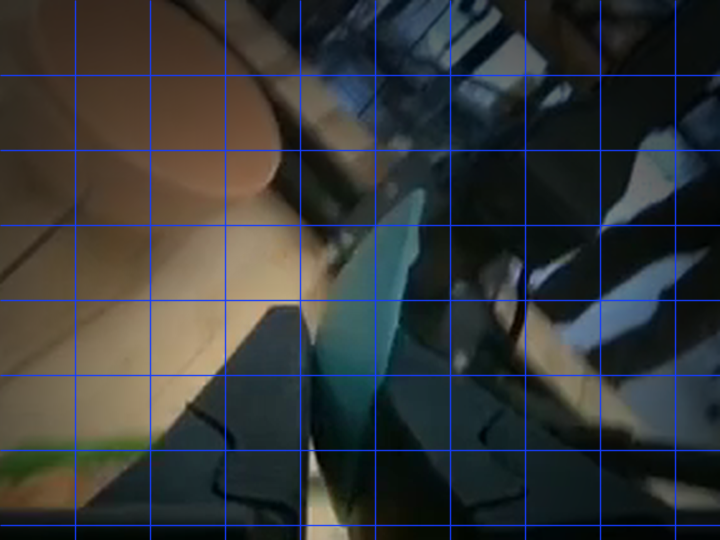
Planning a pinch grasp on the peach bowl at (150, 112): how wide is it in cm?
Roughly 14.0 cm.
